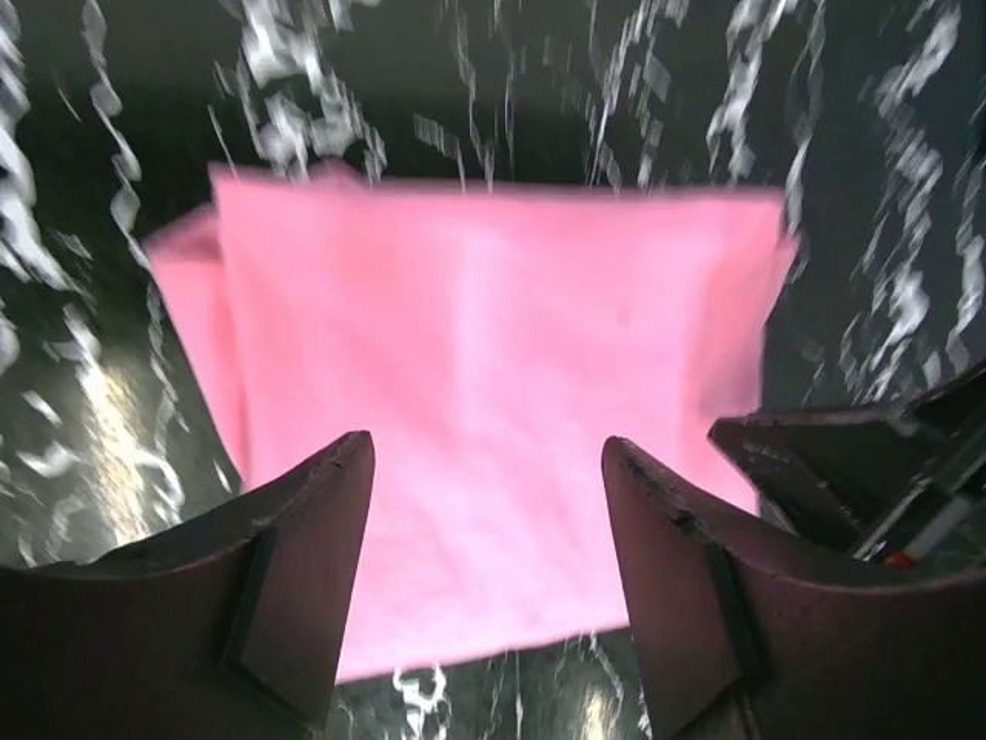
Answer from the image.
Is the pink cloth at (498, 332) at a distance of less than 300 mm from the tips of the gripper fingers?
yes
